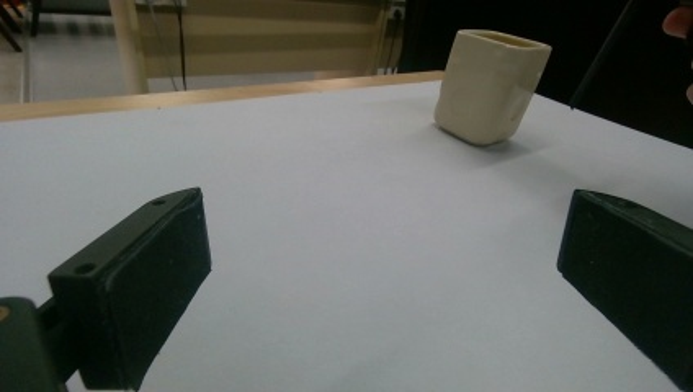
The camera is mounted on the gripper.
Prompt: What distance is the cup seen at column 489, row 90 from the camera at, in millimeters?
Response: 360

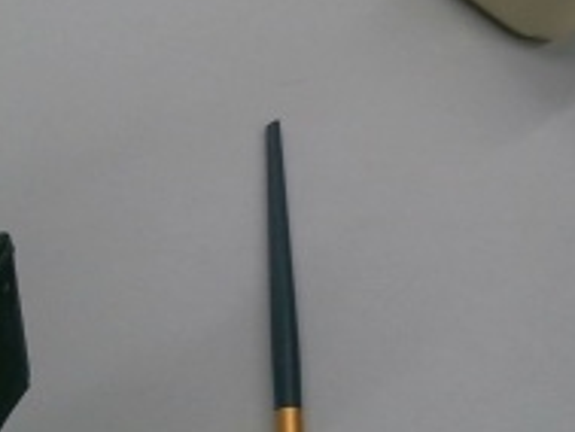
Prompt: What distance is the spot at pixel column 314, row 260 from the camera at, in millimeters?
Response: 213

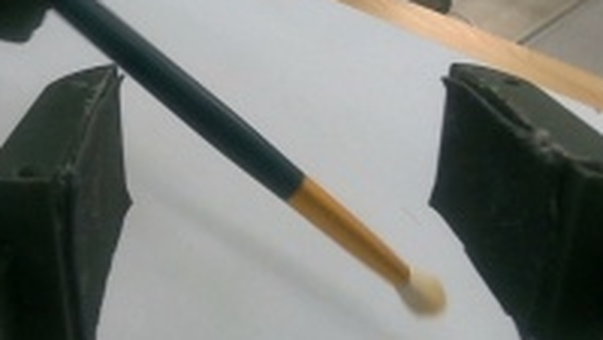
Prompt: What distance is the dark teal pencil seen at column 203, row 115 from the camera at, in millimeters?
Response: 130

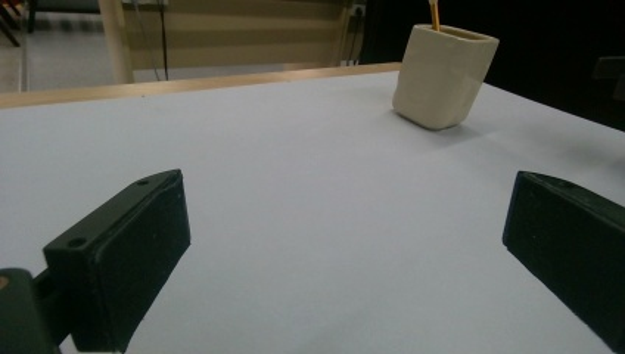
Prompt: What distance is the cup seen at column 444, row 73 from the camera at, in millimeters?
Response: 355

